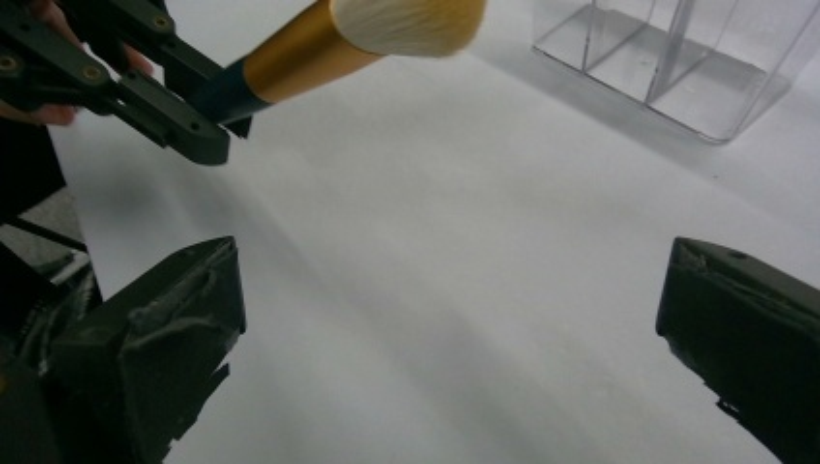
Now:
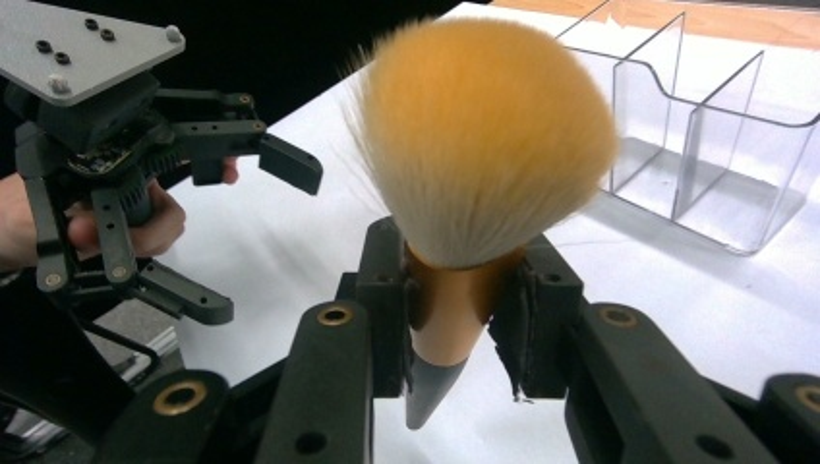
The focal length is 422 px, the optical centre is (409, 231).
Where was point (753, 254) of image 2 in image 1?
[726, 142]
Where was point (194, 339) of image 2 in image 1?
[100, 220]
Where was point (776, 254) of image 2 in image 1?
[749, 143]
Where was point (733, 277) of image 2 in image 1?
[702, 166]
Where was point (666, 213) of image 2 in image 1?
[640, 96]
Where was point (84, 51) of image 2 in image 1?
out of view
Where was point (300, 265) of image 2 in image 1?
hidden
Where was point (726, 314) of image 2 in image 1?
[687, 204]
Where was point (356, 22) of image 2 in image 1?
out of view
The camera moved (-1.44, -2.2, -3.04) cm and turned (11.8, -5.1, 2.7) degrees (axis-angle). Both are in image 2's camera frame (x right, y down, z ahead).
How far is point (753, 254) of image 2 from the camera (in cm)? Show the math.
In image 1: (726, 142)
Lens distortion: small
Corrected for the turn = (726, 142) rotated by (-11.8, 5.1, -2.7) degrees = (777, 211)
Parallax in y = 211 − 254 = -43 px
Pixels from centre = 211 − 231 = -20 px
Depth = (focal length × move down − pixels from centre × move ahead) / parallax = (422 × (-2.2) − (-20) × (-3.04)) / (-43) = (-928.4 − 60.8) / (-43) = -989.2 / (-43) = 23.0 cm
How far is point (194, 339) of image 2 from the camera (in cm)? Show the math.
In image 1: (100, 220)
Lens distortion: small
Corrected for the turn = (100, 220) rotated by (-11.8, 5.1, -2.7) degrees = (151, 319)
Parallax in x = 151 − 194 = -43 px
Pixels from centre = 151 − 409 = -258 px
Depth = (focal length × move right − pixels from centre × move ahead) / parallax = (422 × (-1.44) − (-258) × (-3.04)) / (-43) = (-607.68 − 784.32) / (-43) = -1392 / (-43) = 32.4 cm
